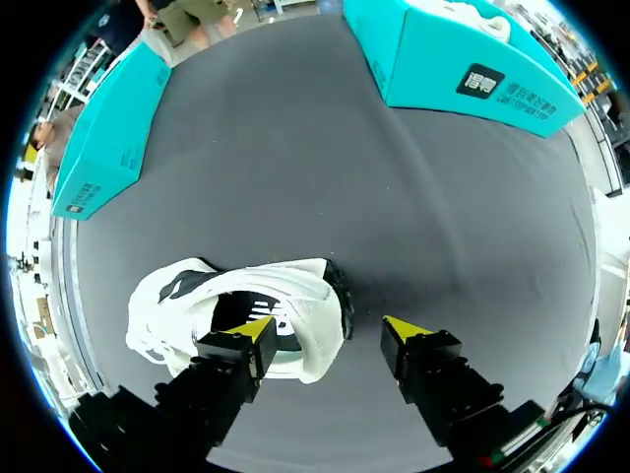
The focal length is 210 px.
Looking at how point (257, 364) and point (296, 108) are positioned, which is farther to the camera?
point (296, 108)

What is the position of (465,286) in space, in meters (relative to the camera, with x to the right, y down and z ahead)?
(0.152, 0.050, 0.196)

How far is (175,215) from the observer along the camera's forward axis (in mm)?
219

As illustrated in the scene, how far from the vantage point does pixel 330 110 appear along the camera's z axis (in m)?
0.211

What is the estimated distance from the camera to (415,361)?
67 mm

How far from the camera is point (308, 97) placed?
213 mm

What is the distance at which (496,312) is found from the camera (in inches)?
7.52

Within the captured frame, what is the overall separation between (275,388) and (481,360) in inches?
10.74

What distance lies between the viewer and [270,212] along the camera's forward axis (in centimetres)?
21.0

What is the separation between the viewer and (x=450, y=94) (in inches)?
6.59

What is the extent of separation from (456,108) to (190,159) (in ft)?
1.198

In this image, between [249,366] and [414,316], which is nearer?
[249,366]

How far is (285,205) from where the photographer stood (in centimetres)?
21.0

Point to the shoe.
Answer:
(158, 316)

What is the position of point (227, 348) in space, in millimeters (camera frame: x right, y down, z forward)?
(-40, 41, 66)

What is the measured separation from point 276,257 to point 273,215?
1.75 inches

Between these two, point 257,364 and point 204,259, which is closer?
point 257,364

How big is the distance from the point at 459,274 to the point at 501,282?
75mm
